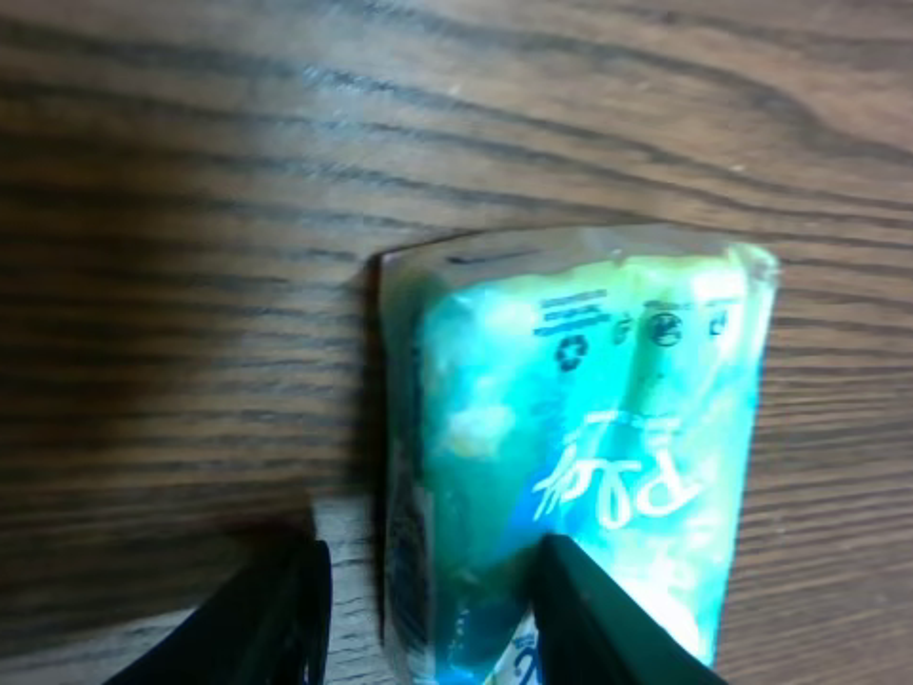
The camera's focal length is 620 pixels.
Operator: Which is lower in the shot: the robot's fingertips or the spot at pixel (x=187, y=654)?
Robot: the spot at pixel (x=187, y=654)
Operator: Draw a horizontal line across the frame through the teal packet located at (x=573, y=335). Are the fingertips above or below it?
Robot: below
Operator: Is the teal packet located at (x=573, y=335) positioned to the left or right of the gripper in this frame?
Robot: right
